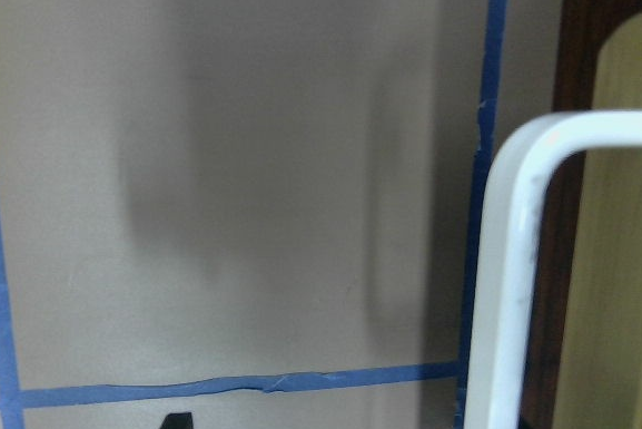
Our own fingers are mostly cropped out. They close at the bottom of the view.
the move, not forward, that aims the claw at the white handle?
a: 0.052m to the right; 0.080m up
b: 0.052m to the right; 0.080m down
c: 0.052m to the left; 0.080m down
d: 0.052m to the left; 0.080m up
a: 0.052m to the right; 0.080m up
